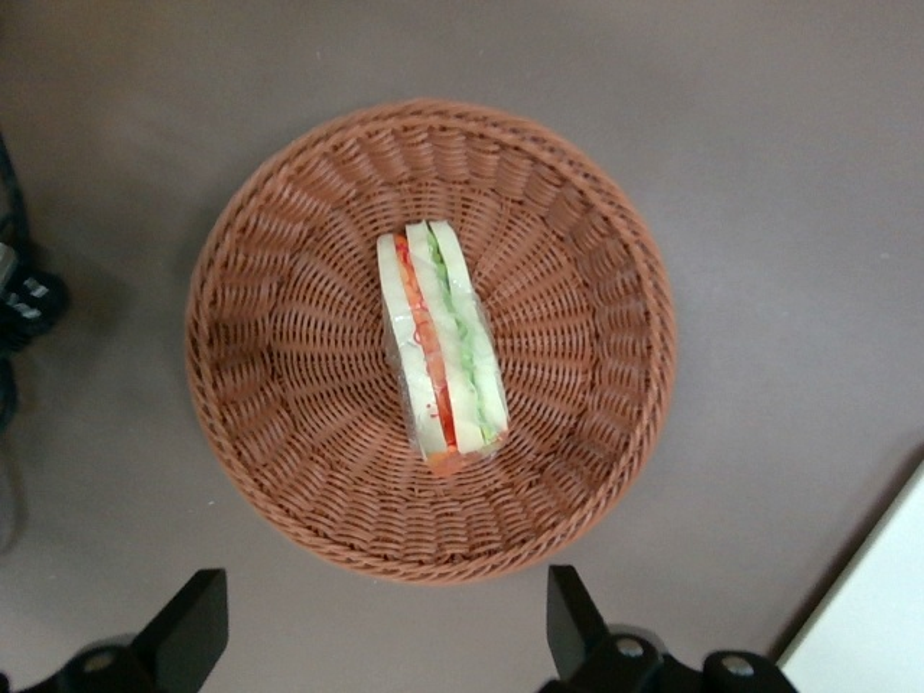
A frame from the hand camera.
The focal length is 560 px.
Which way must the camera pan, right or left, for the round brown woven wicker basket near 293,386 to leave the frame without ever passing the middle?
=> right
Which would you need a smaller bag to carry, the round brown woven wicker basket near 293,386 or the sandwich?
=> the sandwich
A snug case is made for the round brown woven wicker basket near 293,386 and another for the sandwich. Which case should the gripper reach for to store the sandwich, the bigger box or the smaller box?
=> the smaller box
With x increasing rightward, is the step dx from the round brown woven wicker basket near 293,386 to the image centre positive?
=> yes
